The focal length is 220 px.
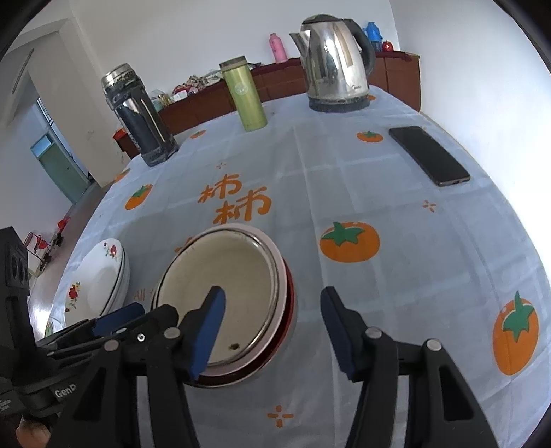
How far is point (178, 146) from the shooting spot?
0.583 m

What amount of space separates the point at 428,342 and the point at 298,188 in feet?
0.823

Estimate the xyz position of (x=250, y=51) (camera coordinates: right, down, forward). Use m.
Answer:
(-0.252, -1.871, 1.785)

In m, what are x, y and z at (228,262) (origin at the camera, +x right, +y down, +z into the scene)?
(-0.037, 0.030, 0.168)

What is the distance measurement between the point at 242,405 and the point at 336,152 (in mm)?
351

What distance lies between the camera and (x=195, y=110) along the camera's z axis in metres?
1.950

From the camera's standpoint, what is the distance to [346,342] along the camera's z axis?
7.3 cm

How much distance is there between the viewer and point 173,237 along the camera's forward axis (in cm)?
30.0

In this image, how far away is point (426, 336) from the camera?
0.424ft

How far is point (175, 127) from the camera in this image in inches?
81.68

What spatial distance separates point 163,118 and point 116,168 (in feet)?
5.371

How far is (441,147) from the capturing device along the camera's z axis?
265 mm

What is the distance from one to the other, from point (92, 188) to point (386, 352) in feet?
19.863

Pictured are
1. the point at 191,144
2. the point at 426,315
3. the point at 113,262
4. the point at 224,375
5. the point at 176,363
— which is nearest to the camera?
the point at 176,363

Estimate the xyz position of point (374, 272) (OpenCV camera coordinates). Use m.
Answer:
(0.093, 0.044, 0.184)

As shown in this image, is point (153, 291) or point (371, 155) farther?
point (371, 155)

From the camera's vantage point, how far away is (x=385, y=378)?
0.159ft

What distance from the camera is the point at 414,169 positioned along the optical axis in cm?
25.7

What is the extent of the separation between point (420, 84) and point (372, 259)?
2468mm

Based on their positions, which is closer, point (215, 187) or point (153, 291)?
point (153, 291)

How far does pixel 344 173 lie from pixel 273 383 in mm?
266

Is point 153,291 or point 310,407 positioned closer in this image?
point 310,407

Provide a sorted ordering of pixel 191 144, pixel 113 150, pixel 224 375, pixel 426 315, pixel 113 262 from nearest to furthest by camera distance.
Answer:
pixel 224 375 < pixel 426 315 < pixel 113 262 < pixel 191 144 < pixel 113 150
